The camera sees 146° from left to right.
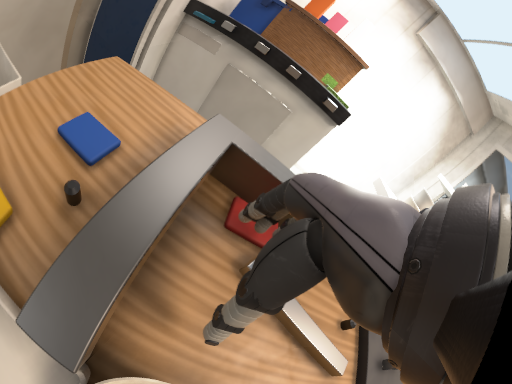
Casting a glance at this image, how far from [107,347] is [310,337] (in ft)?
0.647

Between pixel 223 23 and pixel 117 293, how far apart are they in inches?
44.95

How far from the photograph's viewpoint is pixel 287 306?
0.187 metres

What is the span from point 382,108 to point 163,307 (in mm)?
2305

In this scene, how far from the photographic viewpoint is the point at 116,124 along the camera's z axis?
7.96 inches

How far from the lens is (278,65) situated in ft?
2.920

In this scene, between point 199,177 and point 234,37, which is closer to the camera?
point 199,177

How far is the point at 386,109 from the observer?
66.19 inches

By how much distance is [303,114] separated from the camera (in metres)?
1.056

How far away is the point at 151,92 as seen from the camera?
278mm

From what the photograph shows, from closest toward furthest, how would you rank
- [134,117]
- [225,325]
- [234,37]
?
[225,325] → [134,117] → [234,37]

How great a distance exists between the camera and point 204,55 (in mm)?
961

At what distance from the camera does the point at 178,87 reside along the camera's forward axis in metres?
1.114

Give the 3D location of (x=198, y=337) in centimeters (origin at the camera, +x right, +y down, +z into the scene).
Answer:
(-4.9, 12.3, 13.5)

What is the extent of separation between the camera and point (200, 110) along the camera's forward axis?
1177 mm

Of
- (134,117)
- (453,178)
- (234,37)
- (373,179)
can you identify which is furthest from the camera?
(373,179)

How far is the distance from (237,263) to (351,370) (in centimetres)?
24.9

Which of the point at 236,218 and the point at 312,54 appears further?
the point at 312,54

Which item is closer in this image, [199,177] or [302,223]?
[302,223]

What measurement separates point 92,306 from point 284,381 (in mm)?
196

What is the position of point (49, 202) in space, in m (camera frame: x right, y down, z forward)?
(-0.182, 0.009, 0.110)

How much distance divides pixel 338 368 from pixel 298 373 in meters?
0.057

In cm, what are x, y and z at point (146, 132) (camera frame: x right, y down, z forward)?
(-14.3, -7.7, 22.8)
